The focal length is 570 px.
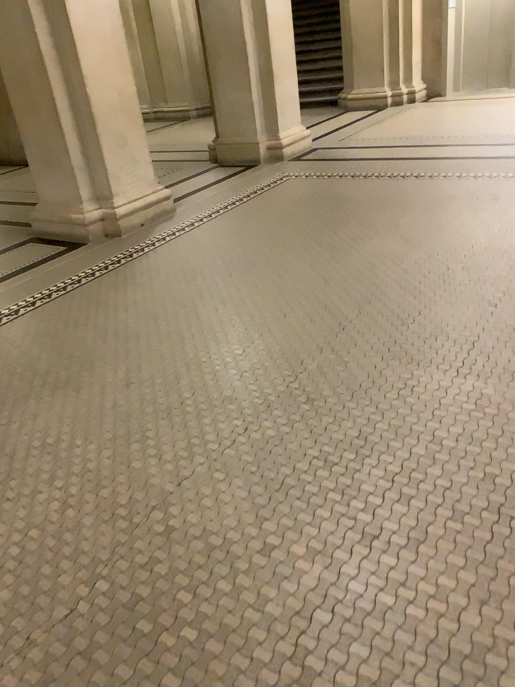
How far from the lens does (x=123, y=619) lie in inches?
59.0

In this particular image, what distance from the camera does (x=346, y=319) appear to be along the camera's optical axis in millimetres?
2889

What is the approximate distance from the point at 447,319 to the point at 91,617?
2.00 m

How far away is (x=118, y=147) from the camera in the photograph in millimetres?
4656

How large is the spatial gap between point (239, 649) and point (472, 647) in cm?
55

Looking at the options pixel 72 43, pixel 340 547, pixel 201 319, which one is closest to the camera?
pixel 340 547

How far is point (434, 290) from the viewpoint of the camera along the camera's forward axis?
10.0 ft

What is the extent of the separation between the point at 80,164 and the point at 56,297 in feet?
4.74

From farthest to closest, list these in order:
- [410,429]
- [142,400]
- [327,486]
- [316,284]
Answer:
[316,284]
[142,400]
[410,429]
[327,486]

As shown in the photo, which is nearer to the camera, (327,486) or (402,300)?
(327,486)

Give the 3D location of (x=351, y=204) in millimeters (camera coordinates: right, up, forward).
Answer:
(795, 1104, 4746)

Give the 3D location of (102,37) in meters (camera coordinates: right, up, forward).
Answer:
(-1.16, 2.24, 4.26)

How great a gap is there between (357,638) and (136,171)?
4.32 m

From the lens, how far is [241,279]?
140 inches

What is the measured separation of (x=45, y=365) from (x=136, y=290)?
939mm

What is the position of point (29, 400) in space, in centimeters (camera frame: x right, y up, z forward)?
(-103, -29, 259)

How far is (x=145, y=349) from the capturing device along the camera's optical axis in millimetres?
2883

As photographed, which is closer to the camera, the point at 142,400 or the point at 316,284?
the point at 142,400

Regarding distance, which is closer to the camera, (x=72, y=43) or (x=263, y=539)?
(x=263, y=539)

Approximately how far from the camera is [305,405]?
2266 mm

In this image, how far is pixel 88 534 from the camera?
1.79 meters

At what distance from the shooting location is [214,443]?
2.12m

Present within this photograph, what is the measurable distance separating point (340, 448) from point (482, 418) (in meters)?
0.52
